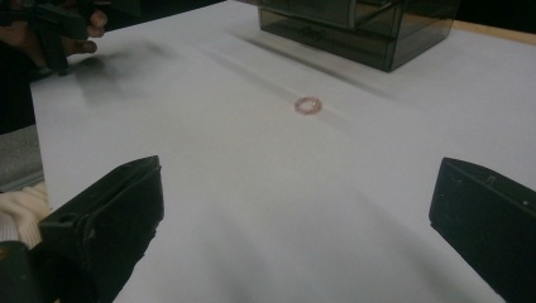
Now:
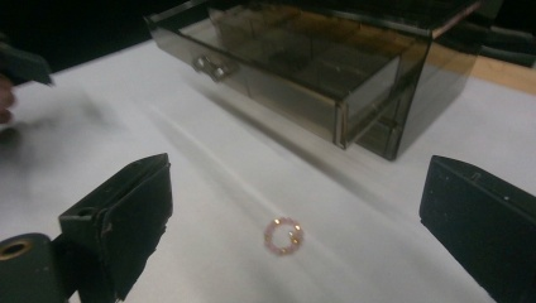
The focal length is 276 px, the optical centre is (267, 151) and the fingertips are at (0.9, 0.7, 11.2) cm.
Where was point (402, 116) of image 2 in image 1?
[395, 31]
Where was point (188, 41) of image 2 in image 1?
out of view
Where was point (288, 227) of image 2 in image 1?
[311, 101]
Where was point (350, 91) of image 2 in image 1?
out of view
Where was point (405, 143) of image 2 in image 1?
[398, 58]
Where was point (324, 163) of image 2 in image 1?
[338, 74]
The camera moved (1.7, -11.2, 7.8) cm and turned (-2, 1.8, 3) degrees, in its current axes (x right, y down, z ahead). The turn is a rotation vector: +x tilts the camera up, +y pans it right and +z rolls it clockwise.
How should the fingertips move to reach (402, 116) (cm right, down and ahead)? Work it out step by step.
Same point in image 1: (395, 31)
Lens distortion: small
Without the rotation = (395, 31) rotated by (2, -1.8, -3) degrees = (380, 15)
Parallax in y = 15 - 116 = -101 px
Pixels from centre = 15 - 151 = -136 px
Depth = (focal length * move down - pixels from centre * move ahead) / parallax = (276 * (-11.2) - (-136) * 7.8) / (-101) = (-3091.2 - (-1060.8)) / (-101) = -2030.4 / (-101) = 20.1 cm
Right of the camera = (x - centre x) * depth / focal length = (402 - 267) * 20.1 / 276 = 9.8 cm
Down from the camera = (y - centre y) * depth / focal length = (116 - 151) * 20.1 / 276 = -2.5 cm
Offset = (right, down, depth) - fingertips = (9.8, -2.5, 20.1) - (0.9, 0.7, 11.2) = (8.9, -3.2, 8.9) cm
Would the fingertips close on that exact spot? no
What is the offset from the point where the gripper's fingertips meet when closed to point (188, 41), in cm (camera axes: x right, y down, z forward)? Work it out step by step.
Same point in image 1: out of view, so can't triangulate
Estimated depth ≈ 21.0 cm
Right of the camera = (x - centre x) * depth / focal length = (188 - 267) * 21.0 / 276 = -6.0 cm
Down from the camera = (y - centre y) * depth / focal length = (41 - 151) * 21.0 / 276 = -8.4 cm
Offset = (right, down, depth) - fingertips = (-6.0, -8.4, 21.0) - (0.9, 0.7, 11.2) = (-6.9, -9.1, 9.8) cm
Would the fingertips close on that exact spot? no
